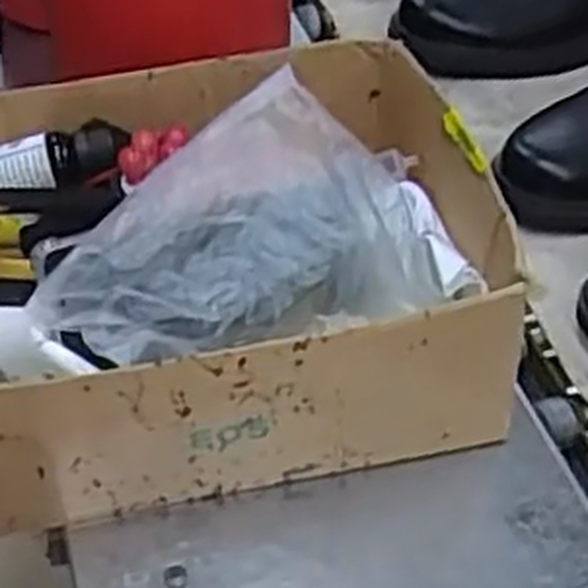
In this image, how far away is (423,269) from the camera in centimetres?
52.0

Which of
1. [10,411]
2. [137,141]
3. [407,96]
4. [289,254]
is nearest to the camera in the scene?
[10,411]

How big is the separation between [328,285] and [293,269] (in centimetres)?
1.8

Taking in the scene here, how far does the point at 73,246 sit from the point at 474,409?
19.3cm

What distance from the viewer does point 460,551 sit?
507 millimetres

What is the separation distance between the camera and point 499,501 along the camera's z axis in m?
0.525

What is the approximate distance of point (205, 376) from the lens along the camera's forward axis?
45.1cm

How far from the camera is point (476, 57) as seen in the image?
0.783 meters

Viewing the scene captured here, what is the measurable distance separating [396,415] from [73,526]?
156 mm

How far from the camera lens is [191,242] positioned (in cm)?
47.7

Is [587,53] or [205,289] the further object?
[587,53]

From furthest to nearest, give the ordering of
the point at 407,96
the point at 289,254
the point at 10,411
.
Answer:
1. the point at 407,96
2. the point at 289,254
3. the point at 10,411

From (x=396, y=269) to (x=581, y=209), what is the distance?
201 mm

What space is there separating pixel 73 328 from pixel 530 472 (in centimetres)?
22.0

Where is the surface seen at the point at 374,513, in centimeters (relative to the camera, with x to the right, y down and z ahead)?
(3.6, 10.1, 52.8)

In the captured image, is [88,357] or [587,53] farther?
[587,53]

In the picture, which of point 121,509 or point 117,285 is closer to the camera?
point 117,285

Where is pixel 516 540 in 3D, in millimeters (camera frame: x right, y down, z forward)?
(97, 108, 510)

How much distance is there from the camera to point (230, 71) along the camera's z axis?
0.585 m

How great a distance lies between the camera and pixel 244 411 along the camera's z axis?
0.471 meters

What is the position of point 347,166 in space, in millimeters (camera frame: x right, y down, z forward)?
(23, -56, 505)

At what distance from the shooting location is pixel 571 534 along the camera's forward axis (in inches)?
20.09

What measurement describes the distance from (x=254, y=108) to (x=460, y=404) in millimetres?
159
